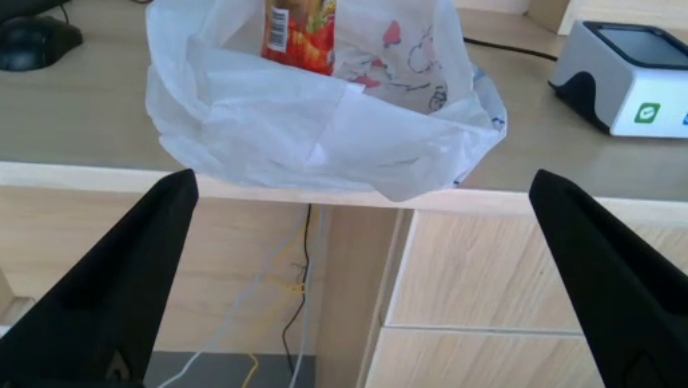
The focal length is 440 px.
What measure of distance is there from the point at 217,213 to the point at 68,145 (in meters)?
0.634

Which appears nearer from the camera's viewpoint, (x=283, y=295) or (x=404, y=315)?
(x=404, y=315)

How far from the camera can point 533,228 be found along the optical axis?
326 millimetres

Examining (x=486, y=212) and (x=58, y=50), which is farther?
(x=58, y=50)

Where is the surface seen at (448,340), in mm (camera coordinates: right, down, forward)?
(96, 137, 406)

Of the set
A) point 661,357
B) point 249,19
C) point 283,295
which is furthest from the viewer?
point 283,295

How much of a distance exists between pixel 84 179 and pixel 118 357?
0.228m

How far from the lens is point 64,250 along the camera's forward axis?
3.157ft

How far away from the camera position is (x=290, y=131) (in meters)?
0.191

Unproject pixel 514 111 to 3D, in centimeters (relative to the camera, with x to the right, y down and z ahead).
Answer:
(15.7, -7.5, 40.7)

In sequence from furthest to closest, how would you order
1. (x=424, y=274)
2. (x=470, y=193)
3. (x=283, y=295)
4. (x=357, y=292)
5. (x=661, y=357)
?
(x=283, y=295)
(x=357, y=292)
(x=424, y=274)
(x=470, y=193)
(x=661, y=357)

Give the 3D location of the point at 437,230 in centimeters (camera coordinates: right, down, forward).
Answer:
(6.8, 2.8, 32.3)

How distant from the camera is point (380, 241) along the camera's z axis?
0.388 meters

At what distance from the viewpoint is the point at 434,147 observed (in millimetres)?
195

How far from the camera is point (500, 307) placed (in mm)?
380

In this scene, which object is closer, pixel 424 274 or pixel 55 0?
pixel 424 274

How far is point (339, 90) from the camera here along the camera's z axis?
176 mm

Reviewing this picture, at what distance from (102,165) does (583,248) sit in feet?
0.878

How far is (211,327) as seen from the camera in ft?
3.661

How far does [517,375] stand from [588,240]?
397 mm

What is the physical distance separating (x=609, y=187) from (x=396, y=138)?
0.673 ft

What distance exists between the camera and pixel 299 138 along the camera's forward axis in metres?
0.194

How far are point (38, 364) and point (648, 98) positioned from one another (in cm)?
43.5
